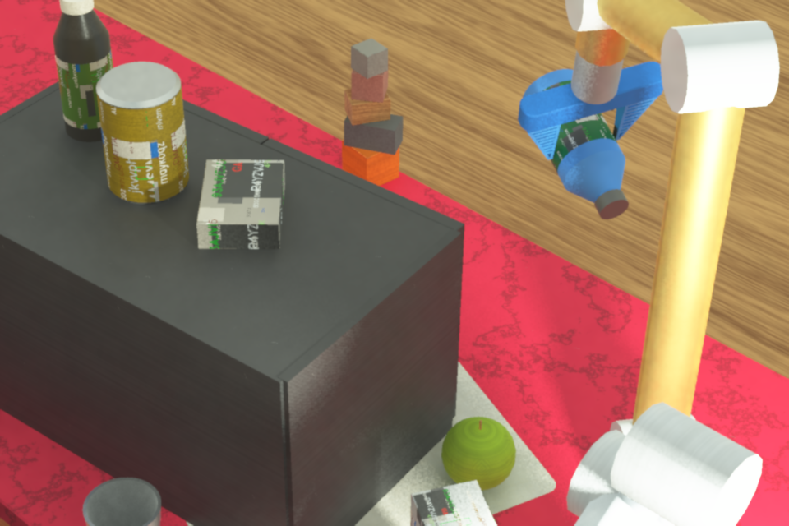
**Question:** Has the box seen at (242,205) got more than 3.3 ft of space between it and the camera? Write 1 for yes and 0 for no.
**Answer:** 1

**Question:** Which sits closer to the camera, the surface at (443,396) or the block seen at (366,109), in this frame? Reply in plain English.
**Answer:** That would be the surface at (443,396).

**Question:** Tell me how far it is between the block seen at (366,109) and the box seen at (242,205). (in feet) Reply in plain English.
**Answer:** 1.5 ft or so.

